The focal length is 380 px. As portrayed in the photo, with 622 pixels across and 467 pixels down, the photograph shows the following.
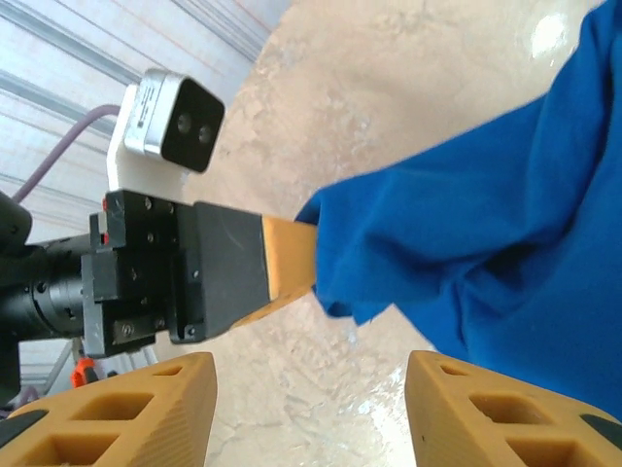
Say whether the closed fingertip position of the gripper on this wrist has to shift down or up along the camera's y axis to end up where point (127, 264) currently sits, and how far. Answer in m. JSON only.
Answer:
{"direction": "up", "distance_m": 0.021}

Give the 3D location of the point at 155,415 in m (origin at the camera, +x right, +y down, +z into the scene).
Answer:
(-0.026, 0.031, 0.064)

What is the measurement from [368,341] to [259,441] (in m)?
0.14

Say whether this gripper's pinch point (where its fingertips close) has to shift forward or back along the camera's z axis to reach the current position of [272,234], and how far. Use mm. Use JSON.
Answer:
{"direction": "forward", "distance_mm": 64}

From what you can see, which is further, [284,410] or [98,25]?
[98,25]

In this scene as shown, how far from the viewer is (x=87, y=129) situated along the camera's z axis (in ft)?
1.58

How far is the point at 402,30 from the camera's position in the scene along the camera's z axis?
0.34 metres

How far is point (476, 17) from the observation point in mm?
292

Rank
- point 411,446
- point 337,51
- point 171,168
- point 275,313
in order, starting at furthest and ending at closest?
1. point 337,51
2. point 275,313
3. point 411,446
4. point 171,168

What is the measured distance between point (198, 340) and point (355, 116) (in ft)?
0.83

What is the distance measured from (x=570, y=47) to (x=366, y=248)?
208 mm

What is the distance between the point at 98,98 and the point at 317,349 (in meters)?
0.41

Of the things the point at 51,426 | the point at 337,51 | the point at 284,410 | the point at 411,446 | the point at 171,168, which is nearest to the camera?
the point at 51,426

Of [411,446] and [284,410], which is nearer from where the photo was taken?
[411,446]

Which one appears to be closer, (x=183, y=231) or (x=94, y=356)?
(x=94, y=356)

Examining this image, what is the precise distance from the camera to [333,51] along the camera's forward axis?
1.278 feet

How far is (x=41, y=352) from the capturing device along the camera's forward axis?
0.62 m

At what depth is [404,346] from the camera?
0.26m

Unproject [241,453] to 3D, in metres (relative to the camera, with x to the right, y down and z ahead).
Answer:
(-0.059, 0.197, 0.336)

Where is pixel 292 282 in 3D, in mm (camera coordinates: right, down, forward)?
(-7, 21, 159)

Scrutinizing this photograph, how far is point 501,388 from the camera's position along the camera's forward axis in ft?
0.24

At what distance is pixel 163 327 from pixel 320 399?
0.17 metres

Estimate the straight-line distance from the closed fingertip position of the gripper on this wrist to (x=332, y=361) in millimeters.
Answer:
216

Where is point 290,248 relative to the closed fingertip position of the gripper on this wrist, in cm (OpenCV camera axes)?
(-0.8, -2.7, 6.7)

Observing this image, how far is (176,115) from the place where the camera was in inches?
7.07

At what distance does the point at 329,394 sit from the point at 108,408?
245mm

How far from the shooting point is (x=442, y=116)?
0.949 feet
